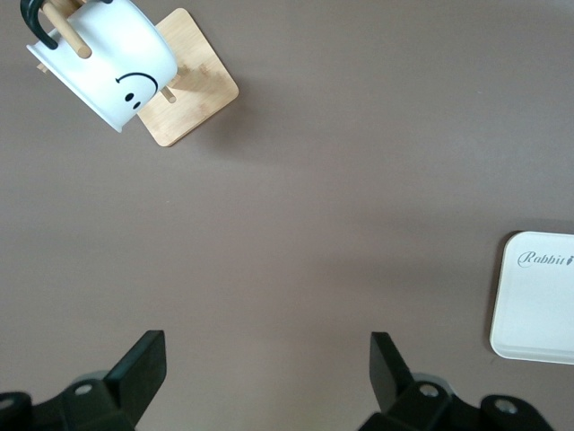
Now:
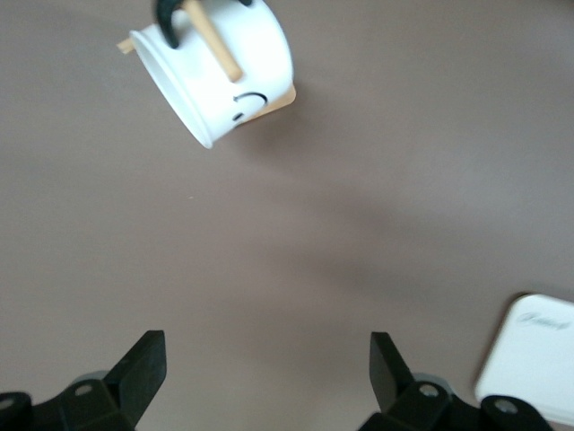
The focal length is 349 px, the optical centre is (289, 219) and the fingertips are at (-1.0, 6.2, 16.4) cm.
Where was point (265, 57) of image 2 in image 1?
[133, 41]
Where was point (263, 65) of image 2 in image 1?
[133, 47]
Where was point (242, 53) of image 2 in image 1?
[110, 40]
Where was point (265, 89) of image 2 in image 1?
[146, 69]
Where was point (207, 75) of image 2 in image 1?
[85, 65]
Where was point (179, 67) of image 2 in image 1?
[62, 65]
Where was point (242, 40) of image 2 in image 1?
[108, 30]
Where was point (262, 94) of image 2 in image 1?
[145, 74]
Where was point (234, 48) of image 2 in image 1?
[101, 37]
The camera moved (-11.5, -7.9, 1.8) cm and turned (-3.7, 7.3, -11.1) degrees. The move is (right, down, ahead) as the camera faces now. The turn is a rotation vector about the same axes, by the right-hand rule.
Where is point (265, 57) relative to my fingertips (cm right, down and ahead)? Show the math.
Same point in image 1: (133, 41)
Lens distortion: small
With the camera's turn undone = (133, 41) rotated by (3.7, -7.3, 11.1) degrees = (113, -36)
Shift in x = 113 - 265 = -152 px
Pixels from centre = 113 - 289 = -176 px
Depth = (focal length · move right - pixels from centre · move ahead) / shift = (349 · (-11.5) - (-176) · 1.8) / (-152) = (-4013.5 - (-316.8)) / (-152) = -3696.7 / (-152) = 24.3 cm
Right of the camera = (x - centre x) · depth / focal length = (265 - 289) · 24.3 / 349 = -1.7 cm
Down from the camera = (y - centre y) · depth / focal length = (57 - 219) · 24.3 / 349 = -11.3 cm
From the fingertips = (right, down, depth) - fingertips = (-1.7, -11.3, 24.3) - (-1.0, 6.2, 16.4) = (-0.7, -17.5, 7.9) cm
Is that point where the fingertips would close? no
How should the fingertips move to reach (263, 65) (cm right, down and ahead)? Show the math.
Same point in image 1: (133, 47)
Lens distortion: small
With the camera's turn undone = (133, 47) rotated by (3.7, -7.3, 11.1) degrees = (112, -29)
Shift in x = 112 - 263 = -151 px
Pixels from centre = 112 - 289 = -177 px
Depth = (focal length · move right - pixels from centre · move ahead) / shift = (349 · (-11.5) - (-177) · 1.8) / (-151) = (-4013.5 - (-318.6)) / (-151) = -3694.9 / (-151) = 24.5 cm
Right of the camera ≈ -1.9 cm
Down from the camera ≈ -10.9 cm
From the fingertips = (right, down, depth) - fingertips = (-1.9, -10.9, 24.5) - (-1.0, 6.2, 16.4) = (-0.9, -17.1, 8.1) cm
Is that point where the fingertips would close? no
